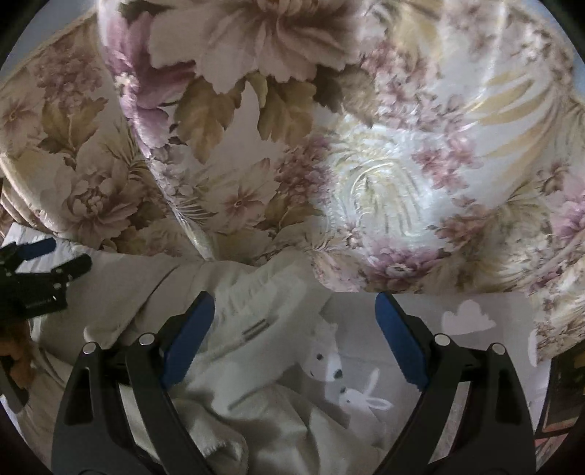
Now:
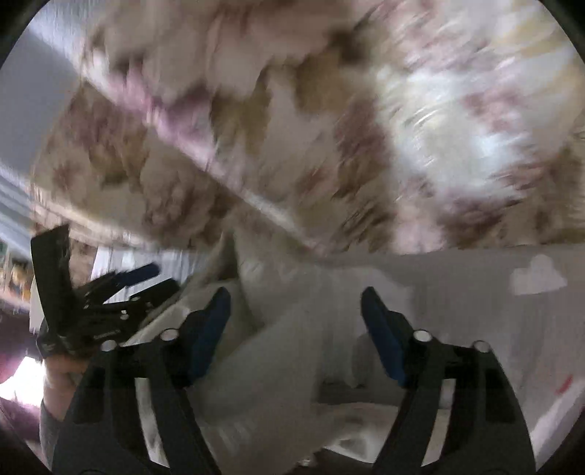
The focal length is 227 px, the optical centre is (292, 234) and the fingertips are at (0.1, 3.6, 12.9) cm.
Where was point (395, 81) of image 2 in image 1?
[356, 129]
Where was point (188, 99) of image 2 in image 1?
[172, 73]
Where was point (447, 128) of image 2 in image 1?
[392, 180]
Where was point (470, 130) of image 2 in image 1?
[414, 184]
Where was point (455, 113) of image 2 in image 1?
[404, 168]
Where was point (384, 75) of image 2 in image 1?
[348, 121]
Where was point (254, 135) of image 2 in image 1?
[211, 135]
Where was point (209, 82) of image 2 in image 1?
[198, 64]
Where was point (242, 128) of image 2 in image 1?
[202, 125]
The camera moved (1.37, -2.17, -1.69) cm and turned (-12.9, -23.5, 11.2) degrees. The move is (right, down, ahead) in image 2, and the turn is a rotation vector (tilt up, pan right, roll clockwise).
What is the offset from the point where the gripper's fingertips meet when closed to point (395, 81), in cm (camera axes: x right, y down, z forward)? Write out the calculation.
Same point in image 1: (356, 129)
Lens distortion: too large to triangulate
Depth by eye: about 14.1 cm
Right of the camera: about 8.5 cm
Down from the camera: about -12.7 cm
From the fingertips = (right, down, depth) - fingertips = (8.5, -12.7, 14.1) - (0.1, 3.6, 12.9) = (8.4, -16.3, 1.2) cm
Between the fingers? no
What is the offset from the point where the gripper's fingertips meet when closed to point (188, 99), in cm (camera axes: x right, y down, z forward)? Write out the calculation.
Same point in image 1: (172, 73)
Lens distortion: too large to triangulate
Depth by eye: about 11.8 cm
Right of the camera: about -6.8 cm
Down from the camera: about -8.9 cm
From the fingertips = (right, down, depth) - fingertips = (-6.8, -8.9, 11.8) - (0.1, 3.6, 12.9) = (-6.9, -12.5, -1.1) cm
Between the fingers? no
